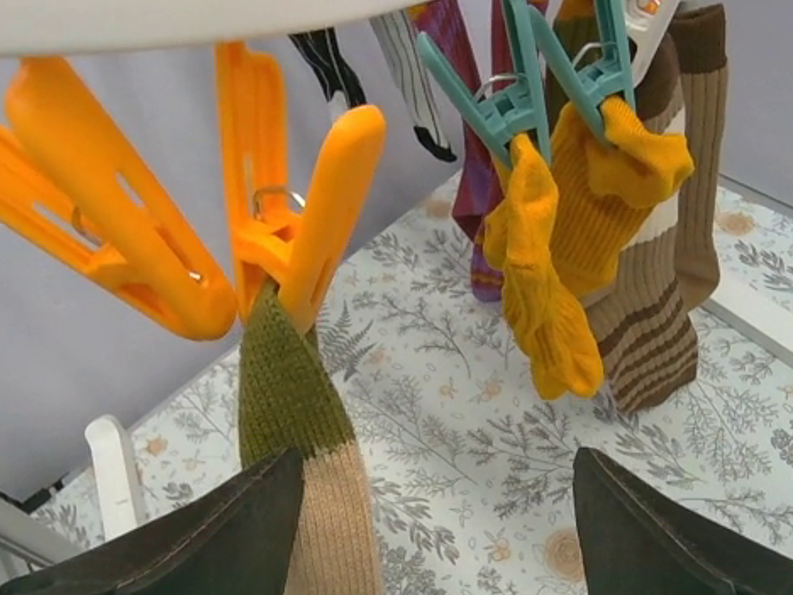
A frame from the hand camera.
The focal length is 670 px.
To place the brown sock @ (637,317) at the orange clip @ (61,177), the robot would have to move it horizontally to the left in the image.
toward the orange clip @ (61,177), the camera-relative depth direction for the brown sock @ (637,317): closer
